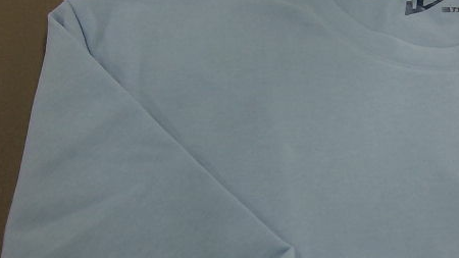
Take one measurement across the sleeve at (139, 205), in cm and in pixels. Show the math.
Real size ≈ 13.5 cm
Edges: (17, 180), (276, 234)
Size in the image = √((276 - 17)² + (234 - 180)²) = 265 px
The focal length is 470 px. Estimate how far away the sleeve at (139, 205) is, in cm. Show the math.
Depth = focal length · real size / size in the image = 470 · 13.5 / 265 = 23.9 cm
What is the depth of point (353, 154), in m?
0.271
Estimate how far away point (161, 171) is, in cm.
25.3
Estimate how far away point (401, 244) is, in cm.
24.9
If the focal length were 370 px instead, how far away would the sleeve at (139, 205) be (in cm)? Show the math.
Depth = focal length · real size / size in the image = 370 · 13.5 / 265 = 18.8 cm
